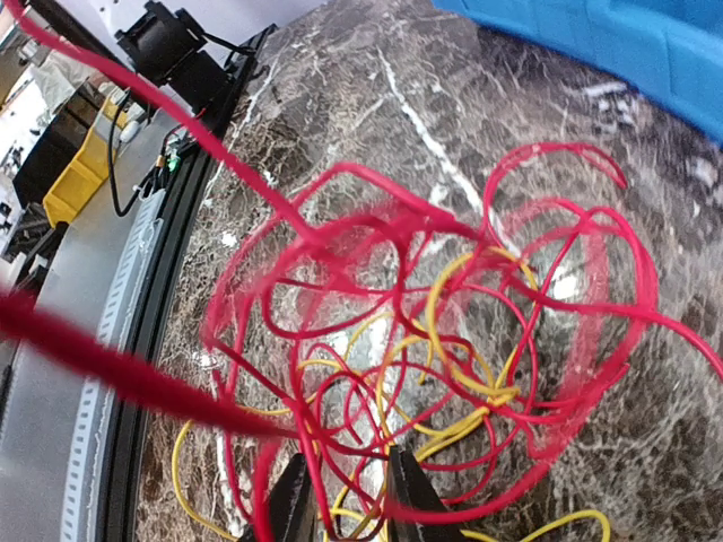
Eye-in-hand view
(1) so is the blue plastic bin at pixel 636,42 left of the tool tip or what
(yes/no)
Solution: No
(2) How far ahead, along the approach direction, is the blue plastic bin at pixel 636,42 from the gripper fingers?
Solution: 7.5 centimetres along the approach axis.
